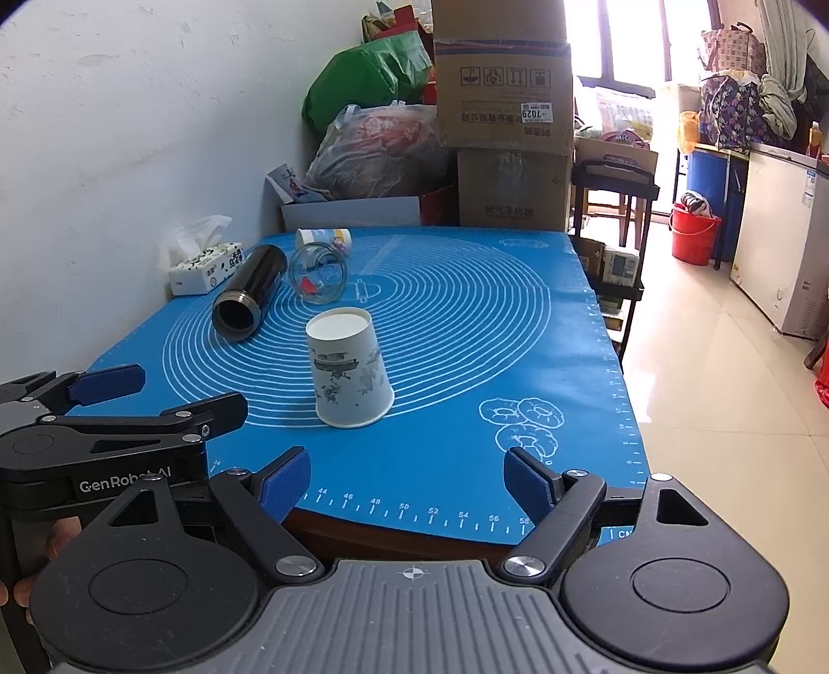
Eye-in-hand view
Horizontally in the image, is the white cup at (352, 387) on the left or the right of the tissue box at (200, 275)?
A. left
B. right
B
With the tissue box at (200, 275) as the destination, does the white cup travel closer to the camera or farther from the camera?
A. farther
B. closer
A
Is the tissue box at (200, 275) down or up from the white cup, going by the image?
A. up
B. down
A
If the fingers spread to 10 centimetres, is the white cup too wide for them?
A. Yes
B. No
B
